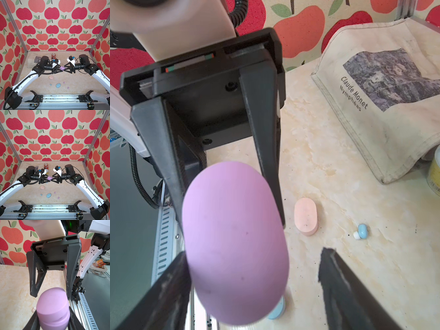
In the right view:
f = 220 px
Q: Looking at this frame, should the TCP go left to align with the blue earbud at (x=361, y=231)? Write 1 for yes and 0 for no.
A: 0
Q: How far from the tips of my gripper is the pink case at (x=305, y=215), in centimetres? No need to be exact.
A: 32 cm
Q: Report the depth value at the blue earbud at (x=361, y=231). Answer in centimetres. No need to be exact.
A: 36 cm
